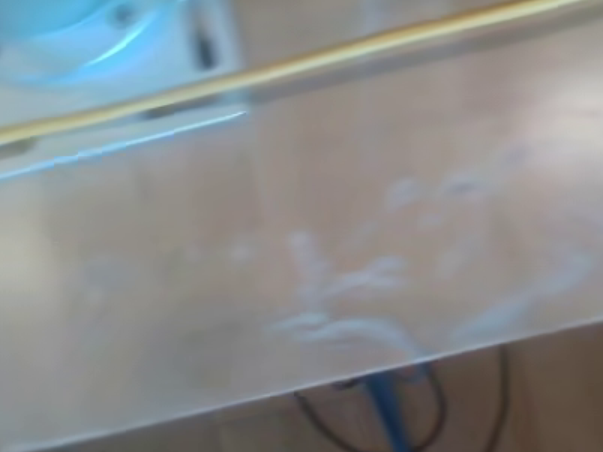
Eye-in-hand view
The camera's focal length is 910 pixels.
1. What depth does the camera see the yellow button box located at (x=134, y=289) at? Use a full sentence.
I'd need a view that shows the yellow button box, and this one doesn't.
2. how far away is the spot at (x=519, y=152) from the spot at (x=317, y=412)
Use a full sentence.
A straight line from the spot at (x=317, y=412) to the spot at (x=519, y=152) would be 804 mm long.
3. At which pixel can you see a pale wooden tabletop, and how far away, in mm?
(x=486, y=216), 360 mm
4. Please give distance of the spot at (x=317, y=319) from the spot at (x=246, y=198). Use a full sentence.
distance from the spot at (x=317, y=319) to the spot at (x=246, y=198) is roughly 56 mm
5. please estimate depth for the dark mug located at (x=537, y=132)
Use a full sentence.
I'd need a view that shows the dark mug, and this one doesn't.
